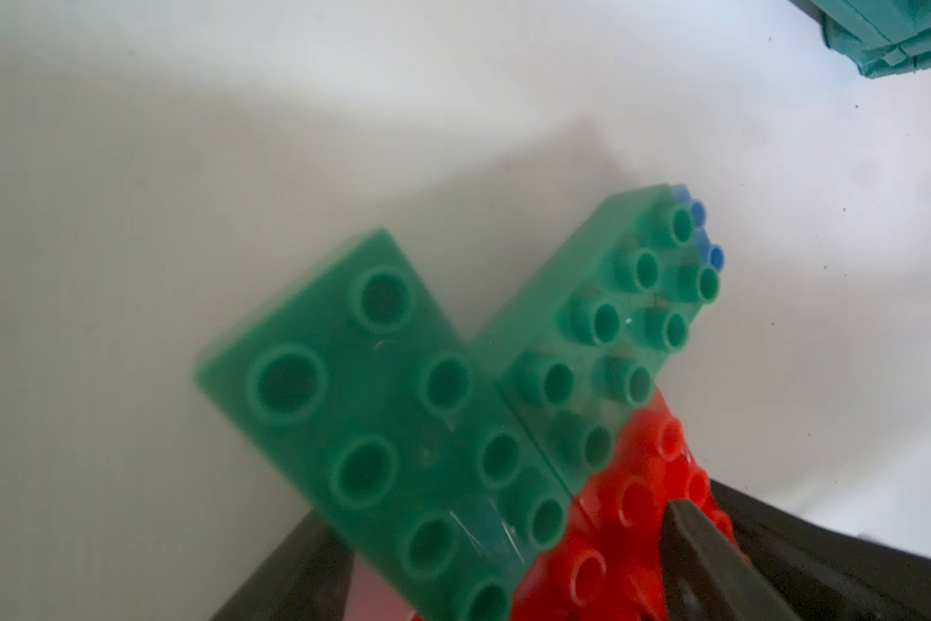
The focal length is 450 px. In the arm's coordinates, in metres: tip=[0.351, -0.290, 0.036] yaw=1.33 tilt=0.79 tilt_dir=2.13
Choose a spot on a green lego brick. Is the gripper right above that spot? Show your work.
Green lego brick: at (575, 347)
Spot straight below the gripper: (507, 521)
Error right in the image ≈ 0.010 m
Error up in the image ≈ 0.034 m
Image right, in the arm's axes = (cos(yaw), sin(yaw)) = (cos(1.33), sin(1.33)) = (0.238, 0.971)
Image up, in the arm's axes = (-sin(yaw), cos(yaw)) = (-0.971, 0.238)
Move = error right × image right + error up × image up = 0.010 × (0.238, 0.971) + 0.034 × (-0.971, 0.238) = (-0.031, 0.018) m
Goal = tip + move = (0.351, -0.290) + (-0.031, 0.018) = (0.320, -0.272) m
Distance to move = √((-0.031)² + 0.018²) = 0.036 m
Lined up (within 0.02 m)? 0.036 ≥ 0.02, so no
